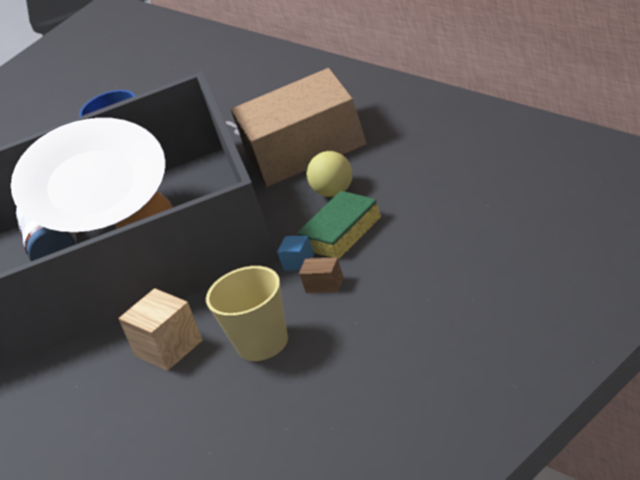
Tell me how long the cup at pixel column 250, row 311 is, end to end. [cm] No need to be exact.
11 centimeters
Figure out the length of the sponge at pixel column 340, row 224. [cm] No need to be exact.
10 centimeters
Is the cup at pixel column 250, row 311's width bigger than 15 centimeters?
No
